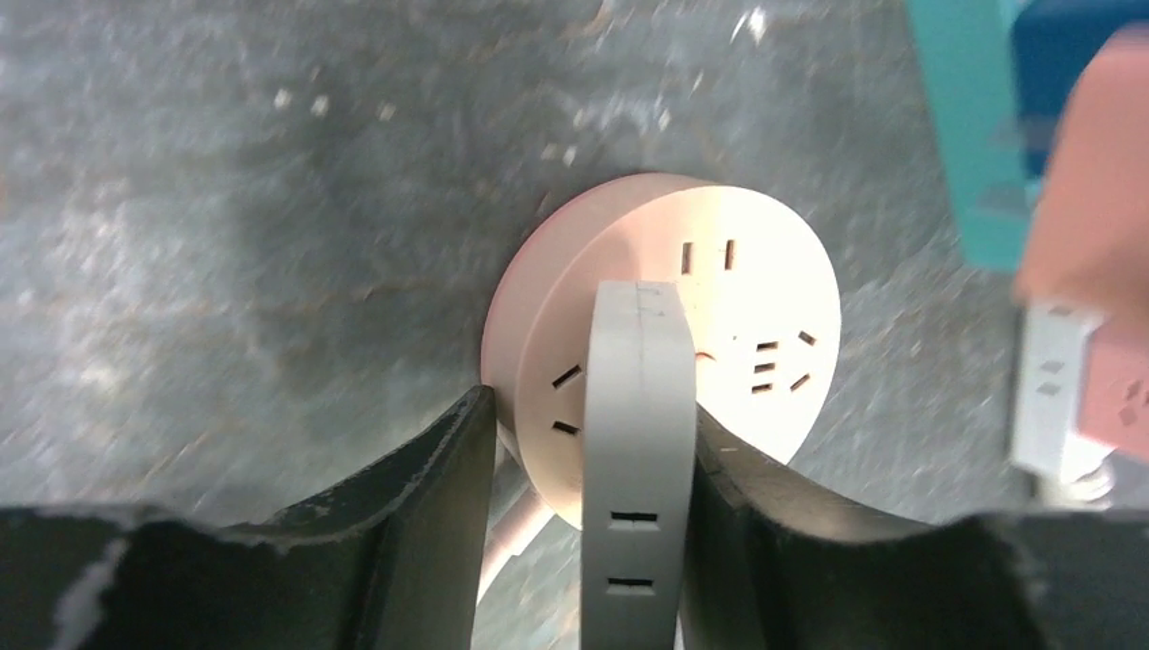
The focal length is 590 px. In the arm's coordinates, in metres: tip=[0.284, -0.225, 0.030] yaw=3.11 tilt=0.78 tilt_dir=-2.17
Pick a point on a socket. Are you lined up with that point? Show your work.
Socket: at (691, 233)
Going straight down, the gripper lands at: (575, 399)
Offset right in the image ≈ 0.024 m
Offset up in the image ≈ 0.042 m
Image right, in the arm's axes = (cos(yaw), sin(yaw)) = (cos(3.11), sin(3.11)) = (-1.000, 0.032)
Image up, in the arm's axes = (-sin(yaw), cos(yaw)) = (-0.032, -1.000)
Move = offset right × image right + offset up × image up = 0.024 × (-1.000, 0.032) + 0.042 × (-0.032, -1.000) = (-0.025, -0.041) m
New position = tip + move = (0.284, -0.225) + (-0.025, -0.041) = (0.259, -0.266) m
Distance to move = √((-0.025)² + (-0.041)²) = 0.048 m
Lined up (within 0.02 m)? 0.048 ≥ 0.02, so no
